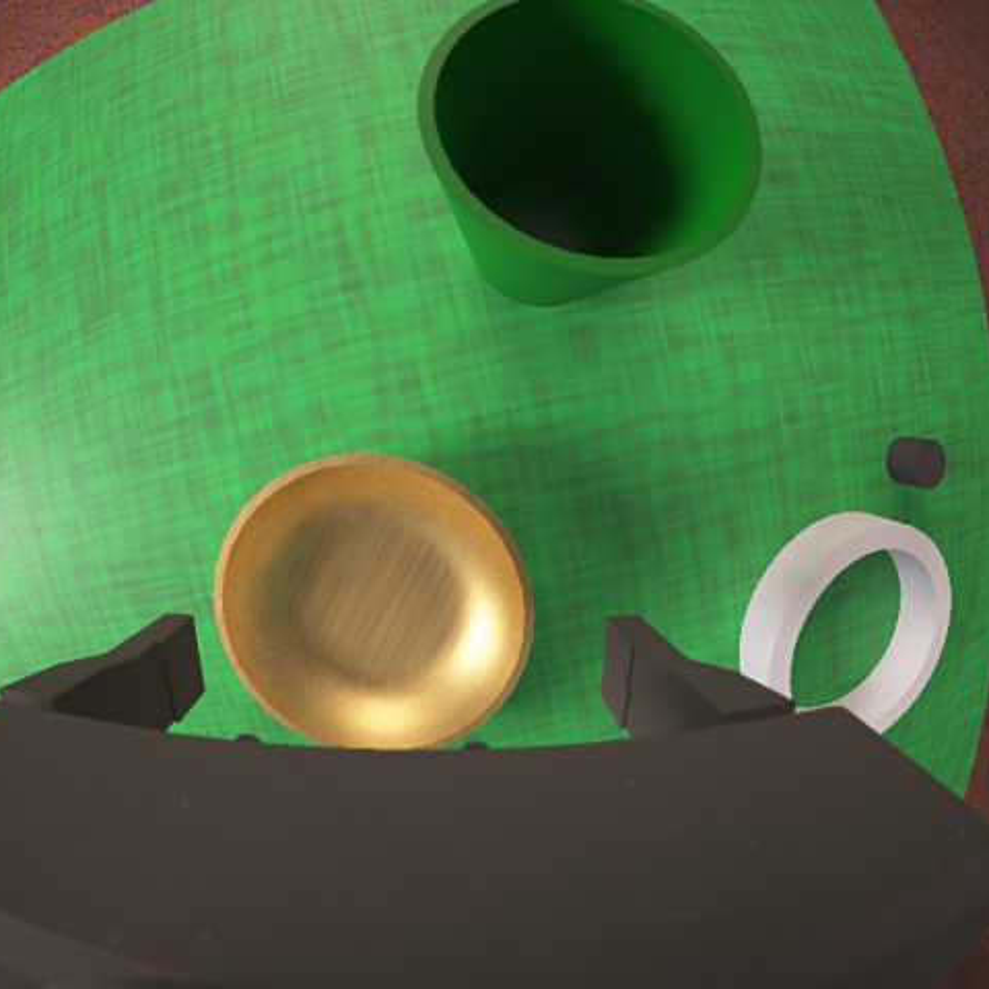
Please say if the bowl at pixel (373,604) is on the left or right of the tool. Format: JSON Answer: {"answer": "left"}
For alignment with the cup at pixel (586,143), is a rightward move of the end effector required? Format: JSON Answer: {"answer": true}
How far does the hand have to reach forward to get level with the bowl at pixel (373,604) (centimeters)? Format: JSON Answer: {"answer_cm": 4.6}
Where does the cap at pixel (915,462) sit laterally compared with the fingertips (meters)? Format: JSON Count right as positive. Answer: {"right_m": 0.186}
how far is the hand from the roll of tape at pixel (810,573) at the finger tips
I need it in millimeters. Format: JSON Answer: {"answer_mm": 136}
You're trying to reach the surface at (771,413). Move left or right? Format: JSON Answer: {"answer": "right"}
